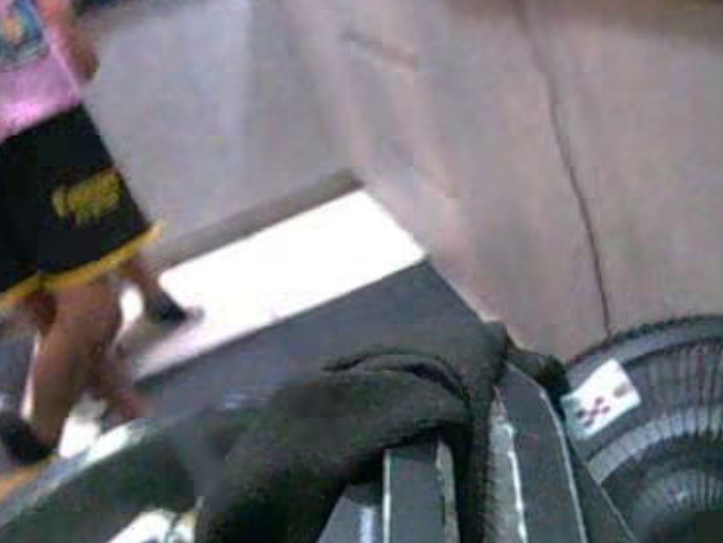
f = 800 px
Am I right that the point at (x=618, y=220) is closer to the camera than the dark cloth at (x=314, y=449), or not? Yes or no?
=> No
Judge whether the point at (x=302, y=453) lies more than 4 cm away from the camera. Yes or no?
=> Yes
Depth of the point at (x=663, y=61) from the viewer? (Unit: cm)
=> Approximately 63.8 cm.
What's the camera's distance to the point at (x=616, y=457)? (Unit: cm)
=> Approximately 51.7 cm.
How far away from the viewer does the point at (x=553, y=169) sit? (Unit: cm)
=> Somewhere near 94.0 cm.
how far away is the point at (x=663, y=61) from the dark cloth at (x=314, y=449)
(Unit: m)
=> ~0.634 m
